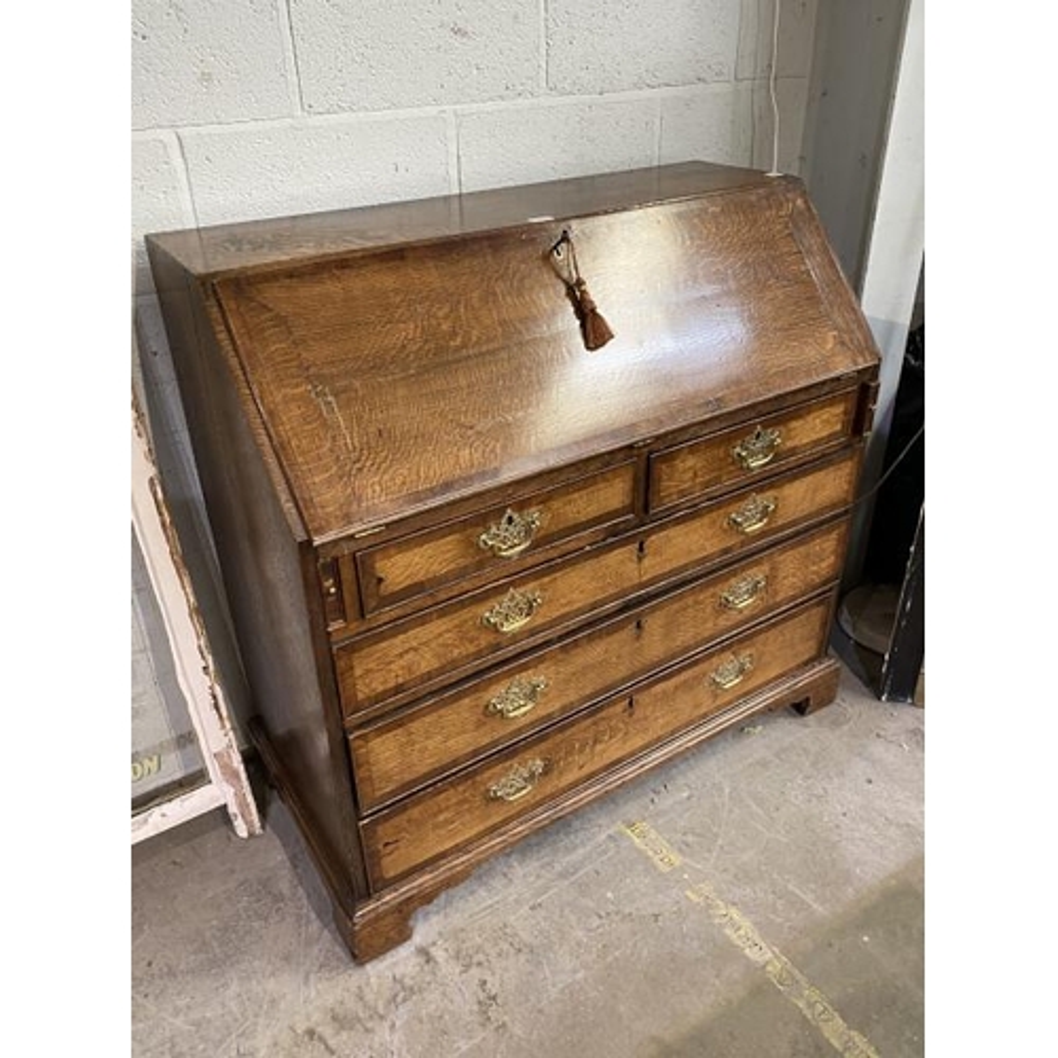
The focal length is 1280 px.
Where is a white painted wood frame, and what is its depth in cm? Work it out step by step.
Pixel: (187, 659)
Endpoints: (136, 405), (242, 836)
Span in the image = sqrt((242 - 136)**2 + (836 - 405)**2) = 444 px
Physical span ~ 73.7 cm
Distance from the camera = focal length * physical span / span in the image = 1280 * 73.7 / 444 = 212.5 cm
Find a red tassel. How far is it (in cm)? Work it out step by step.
Pixel: (591, 318)
Endpoints: (578, 280), (599, 348)
Span in the image = sqrt((599 - 578)**2 + (348 - 280)**2) = 71 px
Physical span ~ 10.4 cm
Distance from the camera = focal length * physical span / span in the image = 1280 * 10.4 / 71 = 187.5 cm
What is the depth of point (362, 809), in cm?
190.5
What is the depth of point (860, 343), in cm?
211.9
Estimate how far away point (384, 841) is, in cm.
195.9
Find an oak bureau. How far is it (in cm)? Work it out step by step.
Pixel: (517, 494)
Endpoints: (288, 805), (758, 176)
Span in the image = sqrt((758 - 288)**2 + (805 - 176)**2) = 785 px
Physical span ~ 117.5 cm
Distance from the camera = focal length * physical span / span in the image = 1280 * 117.5 / 785 = 191.6 cm
